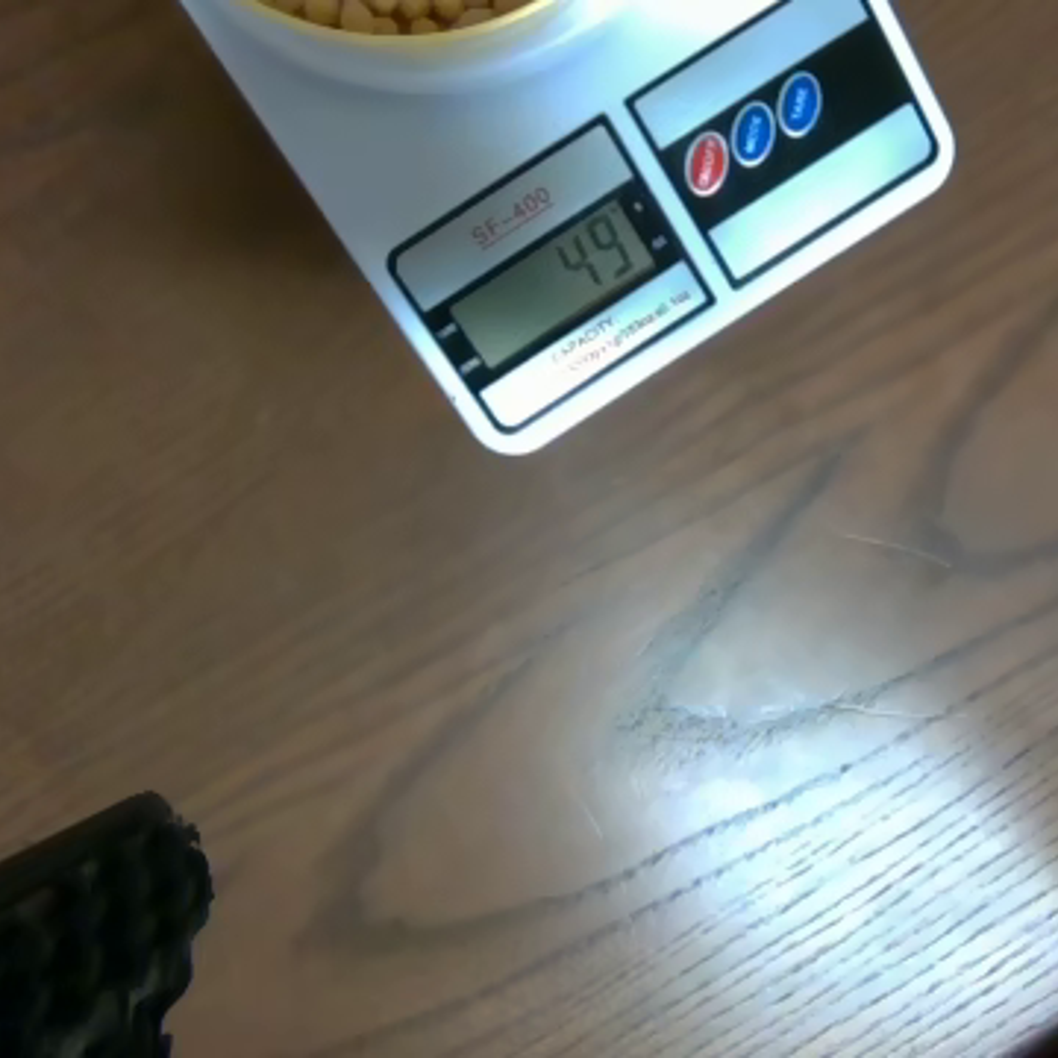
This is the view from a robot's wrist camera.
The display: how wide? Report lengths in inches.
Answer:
0.8 inches
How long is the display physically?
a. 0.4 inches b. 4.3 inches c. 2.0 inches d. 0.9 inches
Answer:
c
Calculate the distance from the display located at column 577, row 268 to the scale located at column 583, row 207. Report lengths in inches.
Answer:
0.6 inches
